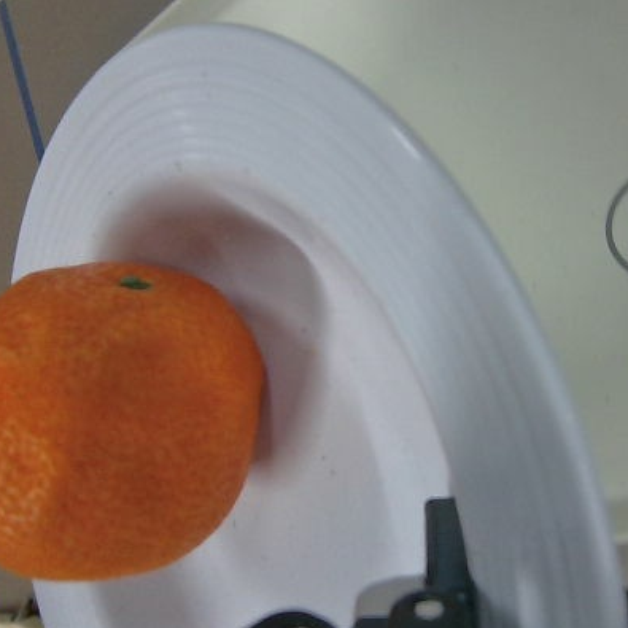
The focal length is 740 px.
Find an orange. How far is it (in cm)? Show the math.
Position in the image: (112, 380)
Edge pixels: (94, 579), (115, 263)
Size in the image = sqrt((115 - 94)**2 + (579 - 263)**2) = 317 px
Real size ~ 7.1 cm
Depth = focal length * real size / size in the image = 740 * 7.1 / 317 = 16.6 cm
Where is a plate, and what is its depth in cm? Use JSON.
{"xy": [217, 155], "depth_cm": 14.1}
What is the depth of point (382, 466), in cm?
17.0
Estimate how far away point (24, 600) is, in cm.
50.1
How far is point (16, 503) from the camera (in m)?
0.151
